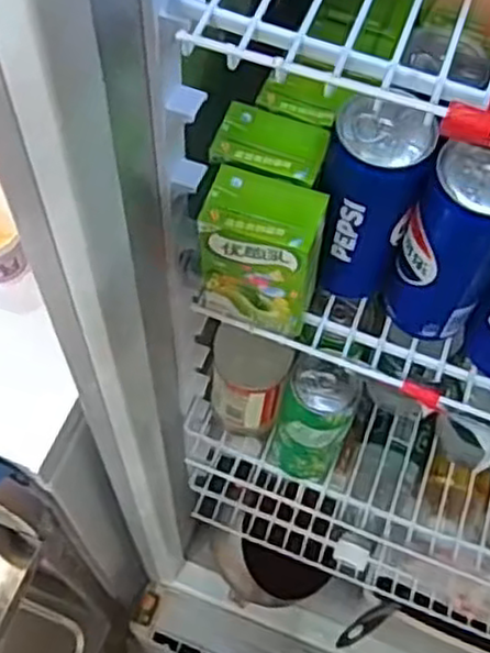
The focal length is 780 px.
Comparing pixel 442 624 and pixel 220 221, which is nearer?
pixel 220 221

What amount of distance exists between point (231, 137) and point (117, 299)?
113 millimetres

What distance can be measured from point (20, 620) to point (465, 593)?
72.6cm

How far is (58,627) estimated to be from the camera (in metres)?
1.218

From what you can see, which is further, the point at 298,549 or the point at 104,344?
the point at 298,549

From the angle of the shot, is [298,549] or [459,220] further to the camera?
[298,549]

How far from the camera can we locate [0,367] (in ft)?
3.047

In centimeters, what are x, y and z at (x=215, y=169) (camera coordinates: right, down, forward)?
(-1.7, -8.9, 43.5)

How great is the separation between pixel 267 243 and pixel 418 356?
0.150 metres

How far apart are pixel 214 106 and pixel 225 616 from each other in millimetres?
841

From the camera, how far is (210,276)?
0.476 m

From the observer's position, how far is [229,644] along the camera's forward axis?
43.10 inches

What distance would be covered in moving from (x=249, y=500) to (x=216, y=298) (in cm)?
41.9

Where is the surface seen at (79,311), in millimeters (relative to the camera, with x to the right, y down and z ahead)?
(-91, -9, 434)

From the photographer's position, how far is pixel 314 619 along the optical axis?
1065 millimetres

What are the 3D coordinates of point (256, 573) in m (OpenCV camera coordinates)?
(0.014, 0.287, 0.947)

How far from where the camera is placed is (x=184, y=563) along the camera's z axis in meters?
1.075

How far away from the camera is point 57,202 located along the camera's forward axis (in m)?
0.346

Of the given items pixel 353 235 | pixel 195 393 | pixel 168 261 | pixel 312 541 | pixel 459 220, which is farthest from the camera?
pixel 312 541

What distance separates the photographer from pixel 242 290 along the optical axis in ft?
1.573

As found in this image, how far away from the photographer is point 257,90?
46.1 centimetres

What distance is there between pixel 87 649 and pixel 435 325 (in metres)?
0.936

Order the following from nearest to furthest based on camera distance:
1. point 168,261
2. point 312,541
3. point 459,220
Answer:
1. point 459,220
2. point 168,261
3. point 312,541
